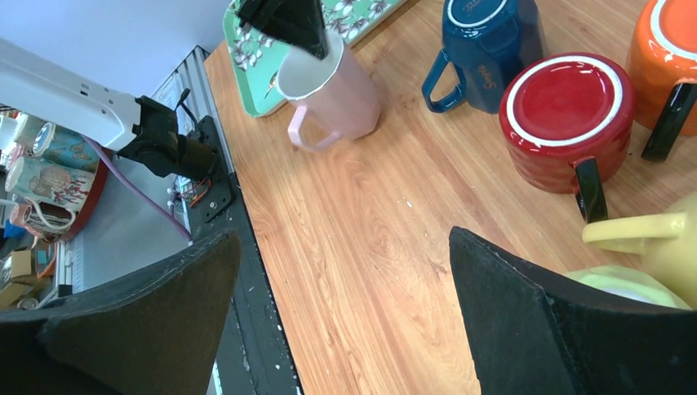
Report the 3D vector pointing from the gripper's fingertips to the handle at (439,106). Axes: x forward, y right, z up. Units: centimetres.
(22.4, 10.6, 11.2)
